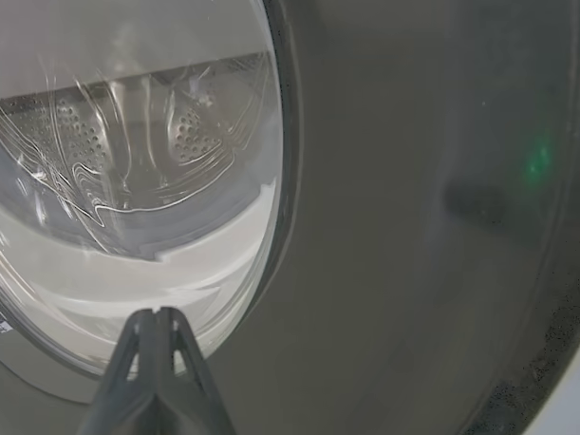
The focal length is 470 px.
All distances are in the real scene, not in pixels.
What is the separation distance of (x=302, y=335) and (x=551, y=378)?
0.241ft

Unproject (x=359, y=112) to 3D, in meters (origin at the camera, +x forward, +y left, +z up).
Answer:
(0.146, -0.019, 0.030)

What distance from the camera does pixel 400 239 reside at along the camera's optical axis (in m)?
0.15

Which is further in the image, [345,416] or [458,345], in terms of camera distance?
[345,416]

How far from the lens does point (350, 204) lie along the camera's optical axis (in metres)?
0.15

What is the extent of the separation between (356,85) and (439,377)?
0.09m

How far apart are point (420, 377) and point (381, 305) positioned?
0.03 meters

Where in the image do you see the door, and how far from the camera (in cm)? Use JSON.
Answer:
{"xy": [418, 192], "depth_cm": 14.2}

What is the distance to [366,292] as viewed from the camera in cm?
15.8

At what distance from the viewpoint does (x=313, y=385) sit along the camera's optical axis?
0.18 meters

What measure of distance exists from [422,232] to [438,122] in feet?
0.10

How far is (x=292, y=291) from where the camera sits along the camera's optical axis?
173mm

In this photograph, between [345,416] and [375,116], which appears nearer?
[375,116]

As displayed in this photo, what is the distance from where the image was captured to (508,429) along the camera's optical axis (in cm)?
14.3

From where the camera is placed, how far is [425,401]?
15.7 centimetres

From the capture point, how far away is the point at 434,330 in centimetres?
14.8

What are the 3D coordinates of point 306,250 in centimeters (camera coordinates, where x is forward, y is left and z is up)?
(16.7, -0.5, -1.2)
